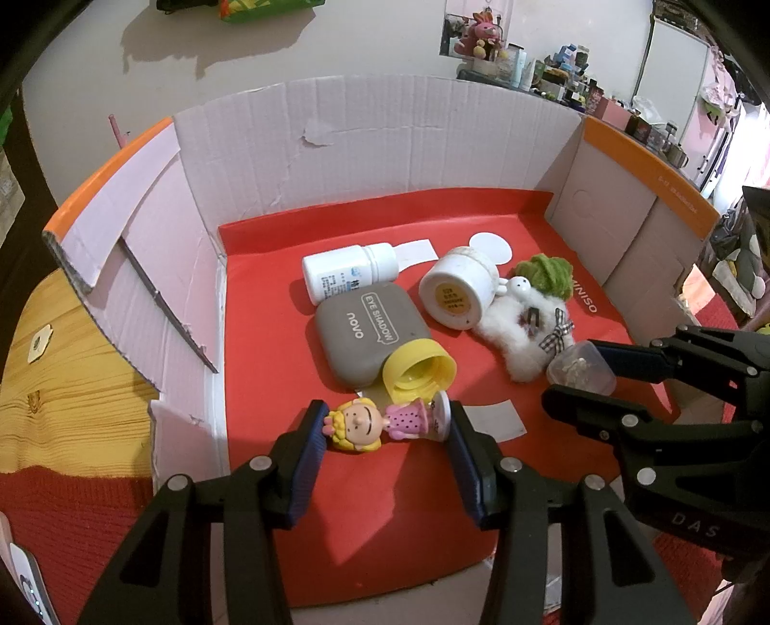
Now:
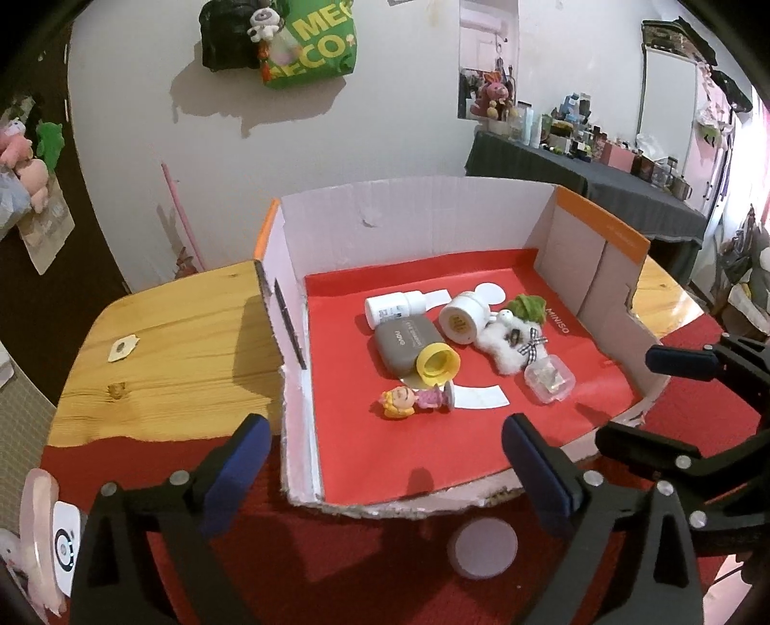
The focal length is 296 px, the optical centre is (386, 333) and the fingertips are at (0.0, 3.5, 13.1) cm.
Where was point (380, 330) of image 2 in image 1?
[325, 310]
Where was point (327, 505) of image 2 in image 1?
out of view
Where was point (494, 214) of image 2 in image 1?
[500, 140]
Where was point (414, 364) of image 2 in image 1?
[379, 372]
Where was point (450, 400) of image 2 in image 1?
[441, 426]
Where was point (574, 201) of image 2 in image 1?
[612, 139]
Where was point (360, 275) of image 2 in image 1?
[301, 219]
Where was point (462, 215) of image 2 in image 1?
[455, 137]
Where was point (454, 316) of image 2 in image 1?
[445, 286]
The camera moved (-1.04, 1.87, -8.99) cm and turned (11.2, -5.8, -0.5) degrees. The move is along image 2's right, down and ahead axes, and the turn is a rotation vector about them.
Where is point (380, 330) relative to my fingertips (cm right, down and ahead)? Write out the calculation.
Same point in image 1: (325, 310)
Lens distortion: small
Corrected for the turn = (325, 310) rotated by (-11.2, 5.8, 0.5) degrees = (356, 368)
Shift in y = 368 - 330 = 38 px
Pixels from centre = 368 - 333 = 35 px
Depth = (focal length * move down - pixels from centre * move ahead) / shift = (296 * 1.87 - 35 * (-8.99)) / 38 = (553.52 - (-314.65)) / 38 = 868.17 / 38 = 22.8 cm
Right of the camera = (x - centre x) * depth / focal length = (380 - 386) * 22.8 / 296 = -0.5 cm
Down from the camera = (y - centre y) * depth / focal length = (330 - 333) * 22.8 / 296 = -0.2 cm
Offset = (right, down, depth) - fingertips = (-0.5, -0.2, 22.8) - (0.0, 3.5, 13.1) = (-0.5, -3.7, 9.7) cm
Between the fingers? no
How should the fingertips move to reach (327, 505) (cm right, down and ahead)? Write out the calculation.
Same point in image 1: out of view, so can't triangulate
Estimated depth ≈ 11.7 cm
Right of the camera ≈ -2.7 cm
Down from the camera ≈ 7.9 cm
Offset = (right, down, depth) - fingertips = (-2.7, 7.9, 11.7) - (0.0, 3.5, 13.1) = (-2.7, 4.4, -1.4) cm
Between the fingers? no
